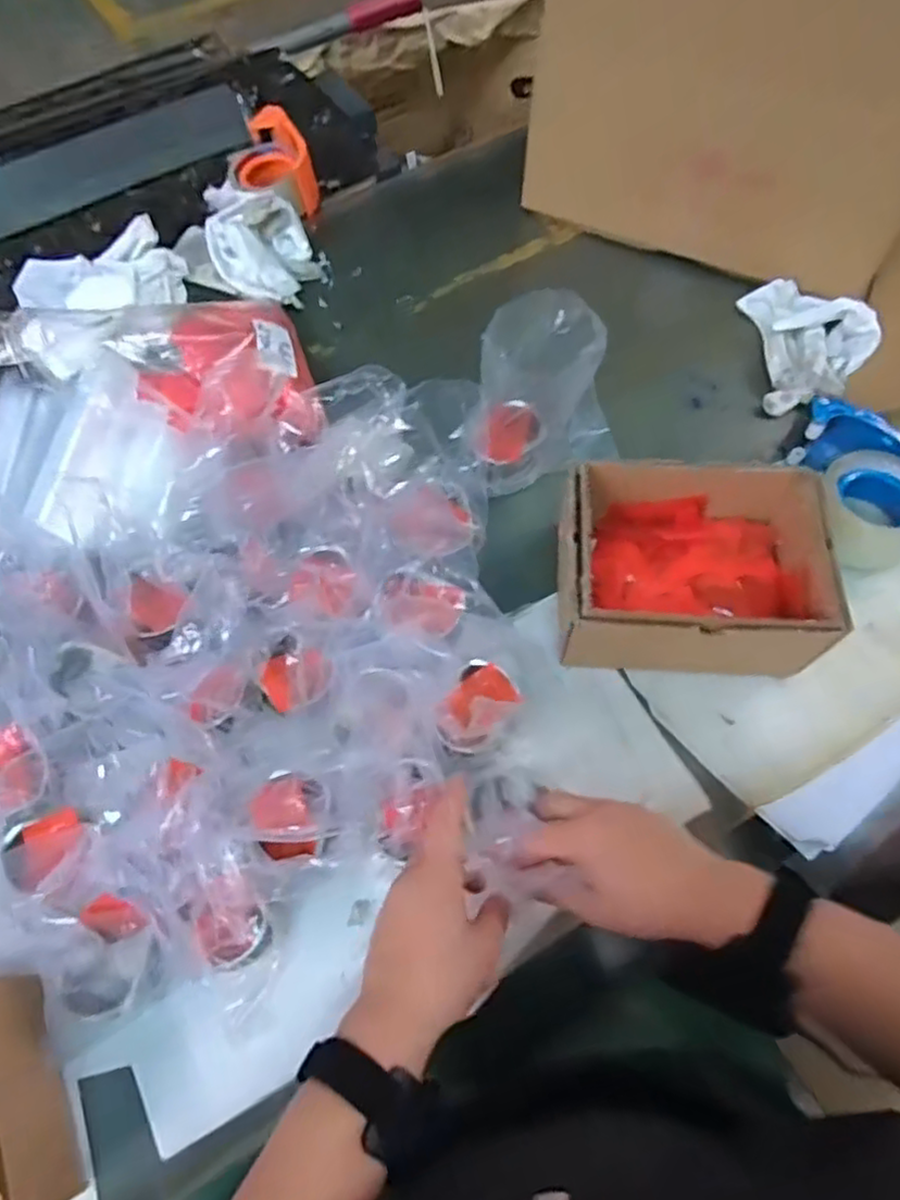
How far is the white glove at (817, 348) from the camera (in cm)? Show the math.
Opposite edges: (762, 354), (880, 324)
True size: about 12.6 cm
Size in pixels = sqrt((880 - 762)^2 + (354 - 324)^2) = 122 px
Focal length: about 700 px
Depth = focal length * true size / size in pixels = 700 * 12.6 / 122 = 72.3 cm
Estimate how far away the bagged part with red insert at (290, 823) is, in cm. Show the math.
Opposite edges: (286, 774), (286, 861)
True size: about 6.3 cm
Size in pixels = 861 - 774 = 87 px
Depth = focal length * true size / size in pixels = 700 * 6.3 / 87 = 50.7 cm
